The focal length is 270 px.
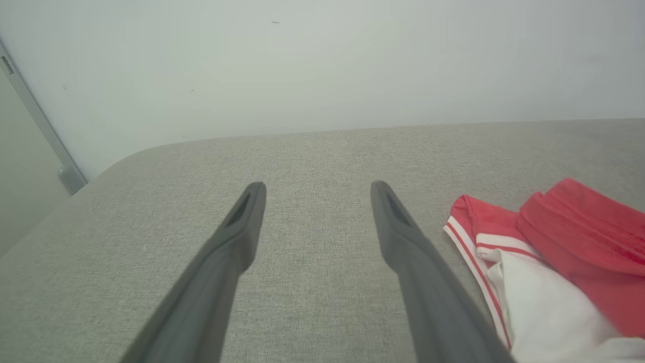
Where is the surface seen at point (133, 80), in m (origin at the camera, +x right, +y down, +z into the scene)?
(-0.425, -0.228, 0.582)

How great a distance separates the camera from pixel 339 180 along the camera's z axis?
0.314 m

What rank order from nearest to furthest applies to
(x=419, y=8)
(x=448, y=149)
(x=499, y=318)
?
(x=499, y=318) → (x=448, y=149) → (x=419, y=8)

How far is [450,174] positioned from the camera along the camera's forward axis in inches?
11.92

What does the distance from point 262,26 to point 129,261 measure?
0.463 meters

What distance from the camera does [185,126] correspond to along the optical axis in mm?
648

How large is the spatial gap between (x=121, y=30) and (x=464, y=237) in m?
0.706

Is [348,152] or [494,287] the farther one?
[348,152]

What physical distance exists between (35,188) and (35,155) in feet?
0.278

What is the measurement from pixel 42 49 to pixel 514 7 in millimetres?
989

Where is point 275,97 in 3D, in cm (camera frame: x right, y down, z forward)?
(-10.6, -18.9, 59.1)

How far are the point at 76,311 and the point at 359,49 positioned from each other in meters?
0.559

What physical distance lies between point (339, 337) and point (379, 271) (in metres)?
0.058

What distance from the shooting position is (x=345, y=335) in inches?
7.08

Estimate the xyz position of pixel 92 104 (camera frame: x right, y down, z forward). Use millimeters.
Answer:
(-556, -187, 622)

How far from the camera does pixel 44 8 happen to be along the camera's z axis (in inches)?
19.58

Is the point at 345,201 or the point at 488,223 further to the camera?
the point at 345,201

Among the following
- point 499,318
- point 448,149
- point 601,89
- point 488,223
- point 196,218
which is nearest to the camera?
point 499,318

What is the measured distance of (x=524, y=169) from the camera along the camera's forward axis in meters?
0.297

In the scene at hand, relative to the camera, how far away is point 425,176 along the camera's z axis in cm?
30.4

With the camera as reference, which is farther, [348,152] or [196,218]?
[348,152]

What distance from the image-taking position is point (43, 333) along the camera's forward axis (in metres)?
0.199

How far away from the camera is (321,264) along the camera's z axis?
0.222m
